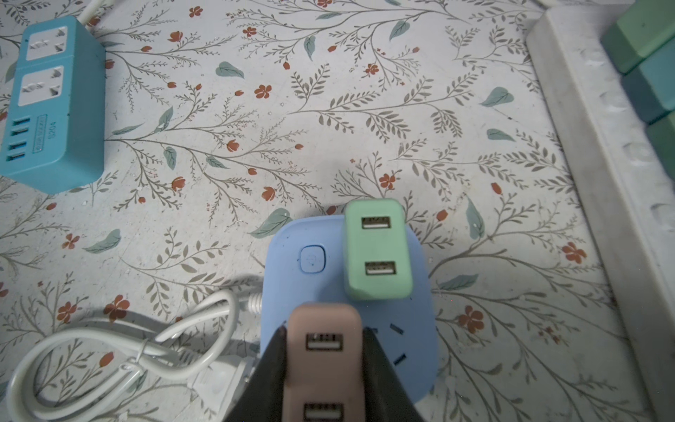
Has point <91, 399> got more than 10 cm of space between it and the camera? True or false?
true
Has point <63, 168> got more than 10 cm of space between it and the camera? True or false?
true
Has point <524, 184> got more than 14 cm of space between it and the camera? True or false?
true
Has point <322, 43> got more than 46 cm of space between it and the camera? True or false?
false
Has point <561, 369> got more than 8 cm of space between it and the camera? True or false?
true
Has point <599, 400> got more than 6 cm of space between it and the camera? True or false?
true
